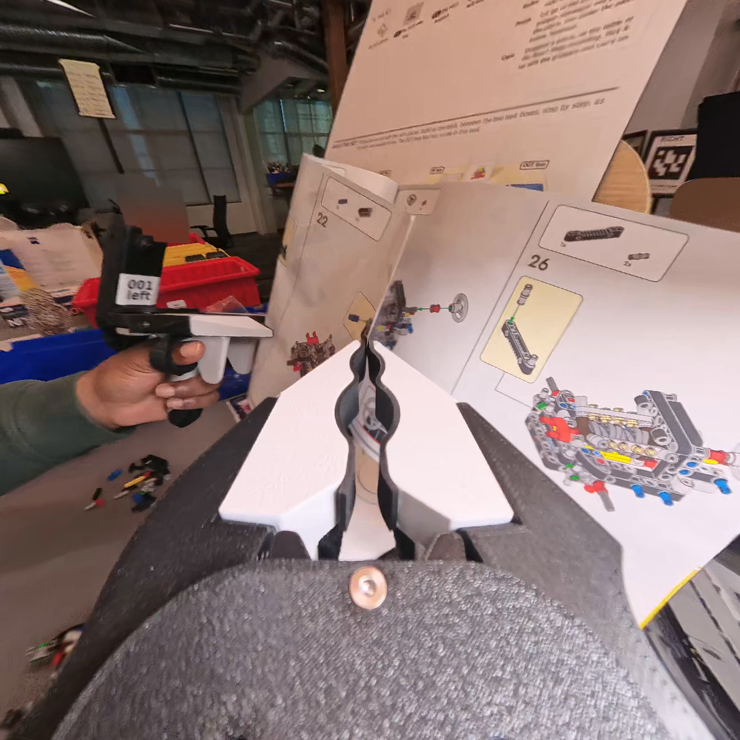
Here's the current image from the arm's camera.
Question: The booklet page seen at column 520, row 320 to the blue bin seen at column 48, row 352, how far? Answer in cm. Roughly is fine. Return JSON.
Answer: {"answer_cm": 88}

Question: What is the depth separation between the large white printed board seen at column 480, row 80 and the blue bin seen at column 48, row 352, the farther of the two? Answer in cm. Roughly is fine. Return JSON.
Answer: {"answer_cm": 43}

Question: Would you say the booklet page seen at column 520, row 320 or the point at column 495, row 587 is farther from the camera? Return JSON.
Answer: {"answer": "booklet page seen at column 520, row 320"}

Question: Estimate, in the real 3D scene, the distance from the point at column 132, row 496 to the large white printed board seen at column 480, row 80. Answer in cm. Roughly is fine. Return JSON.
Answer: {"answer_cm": 57}

